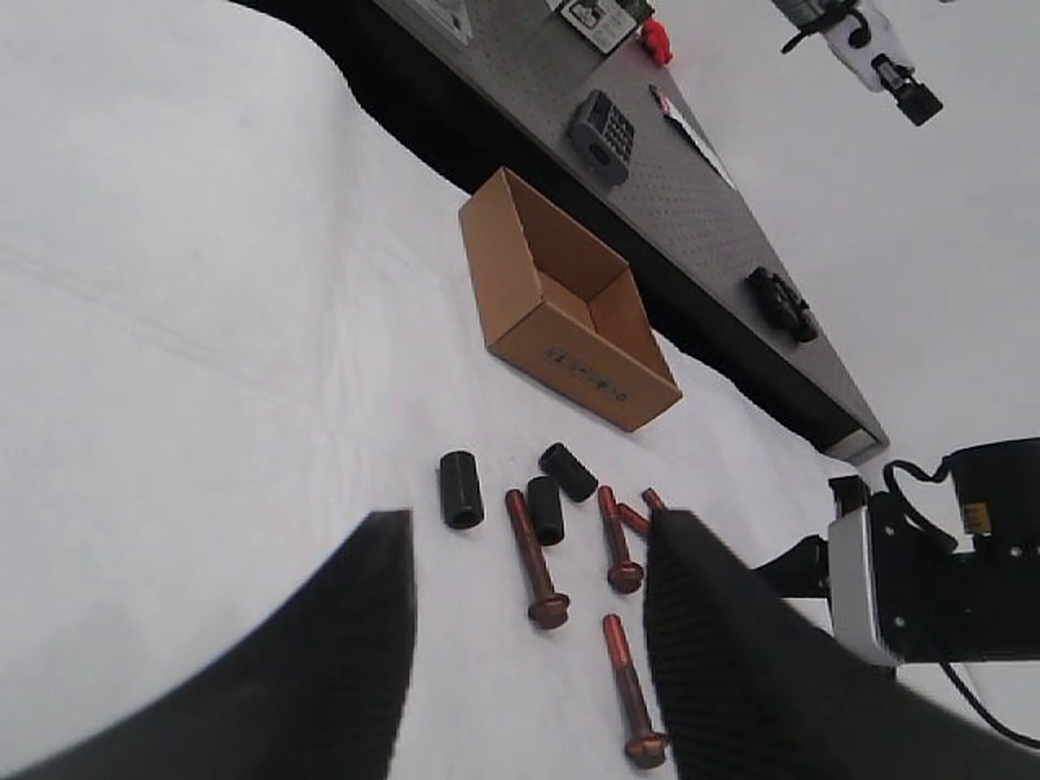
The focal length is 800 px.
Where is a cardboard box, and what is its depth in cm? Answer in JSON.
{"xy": [561, 260], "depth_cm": 62.0}
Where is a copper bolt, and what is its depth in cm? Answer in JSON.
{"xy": [546, 610], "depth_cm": 35.5}
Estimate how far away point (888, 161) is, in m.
1.164
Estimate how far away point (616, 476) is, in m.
0.510
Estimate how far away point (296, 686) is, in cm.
7.3
